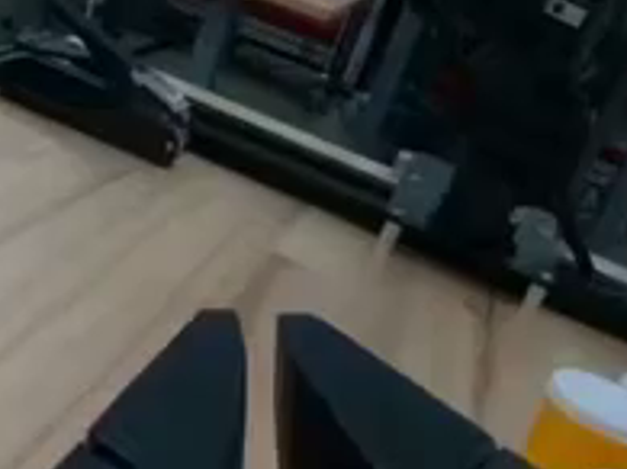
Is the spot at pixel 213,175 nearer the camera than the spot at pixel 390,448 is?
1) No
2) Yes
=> 1) No
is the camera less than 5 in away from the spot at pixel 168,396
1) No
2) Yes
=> 2) Yes
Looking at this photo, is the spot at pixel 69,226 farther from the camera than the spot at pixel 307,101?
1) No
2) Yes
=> 1) No
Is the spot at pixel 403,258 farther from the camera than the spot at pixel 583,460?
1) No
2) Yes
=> 2) Yes
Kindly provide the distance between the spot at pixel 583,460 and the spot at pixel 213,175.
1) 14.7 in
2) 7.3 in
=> 1) 14.7 in
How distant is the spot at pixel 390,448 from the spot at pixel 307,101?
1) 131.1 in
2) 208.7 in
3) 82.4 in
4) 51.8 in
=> 1) 131.1 in
